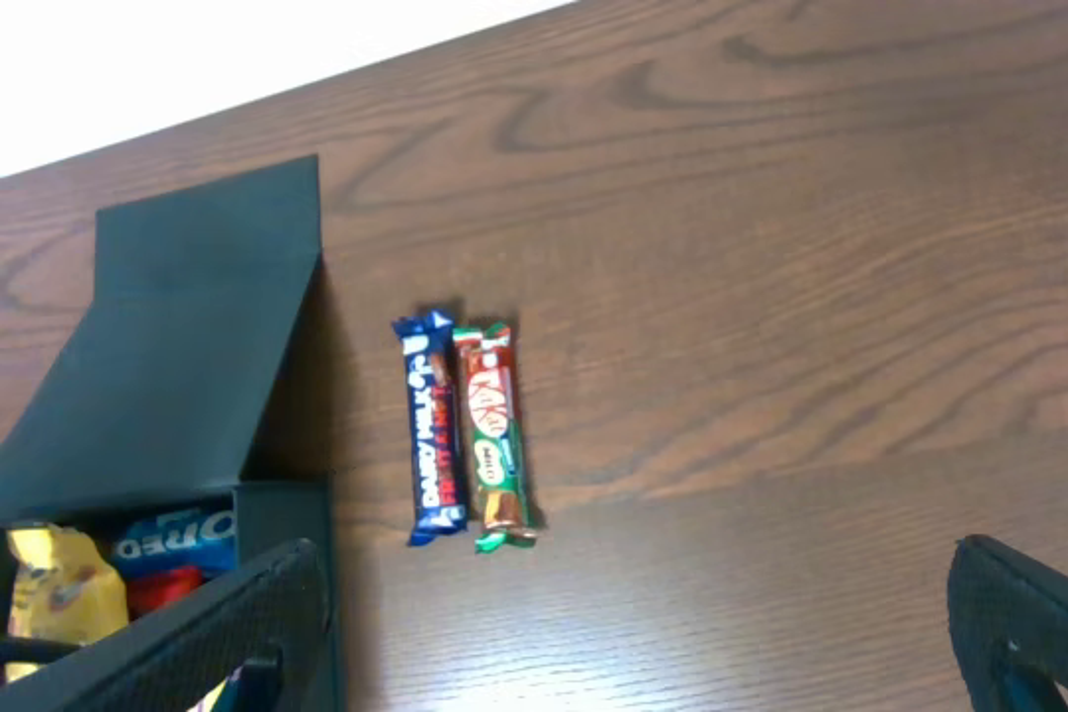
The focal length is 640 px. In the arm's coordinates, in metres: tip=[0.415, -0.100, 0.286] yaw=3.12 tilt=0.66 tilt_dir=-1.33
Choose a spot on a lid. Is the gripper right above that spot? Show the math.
Lid: pixel (133, 432)
Going straight down, the gripper lands at: (726, 511)
Error right in the picture ≈ -0.363 m
Error up in the picture ≈ 0.044 m
Picture right, in the arm's axes = (cos(yaw), sin(yaw)) = (cos(3.12), sin(3.12)) = (-1.000, 0.022)
Picture up, in the arm's axes = (-sin(yaw), cos(yaw)) = (-0.022, -1.000)
Move = error right * picture right + error up * picture up = -0.363 * (-1.000, 0.022) + 0.044 * (-0.022, -1.000) = (0.362, -0.052) m
Target = tip + move = (0.415, -0.100) + (0.362, -0.052) = (0.777, -0.152) m
Length of the move = sqrt(0.362^2 + (-0.052)^2) = 0.366 m
Lined up (within 0.02 m)? 0.366 >= 0.02, so no
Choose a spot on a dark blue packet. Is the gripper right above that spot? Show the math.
Dark blue packet: pixel (424, 333)
Going straight down, the gripper lands at: (726, 511)
Error right in the picture ≈ -0.191 m
Error up in the picture ≈ 0.110 m
Picture right, in the arm's axes = (cos(yaw), sin(yaw)) = (cos(3.12), sin(3.12)) = (-1.000, 0.022)
Picture up, in the arm's axes = (-sin(yaw), cos(yaw)) = (-0.022, -1.000)
Move = error right * picture right + error up * picture up = -0.191 * (-1.000, 0.022) + 0.110 * (-0.022, -1.000) = (0.189, -0.114) m
Target = tip + move = (0.415, -0.100) + (0.189, -0.114) = (0.604, -0.214) m
Length of the move = sqrt(0.189^2 + (-0.114)^2) = 0.221 m
Lined up (within 0.02 m)? 0.221 >= 0.02, so no
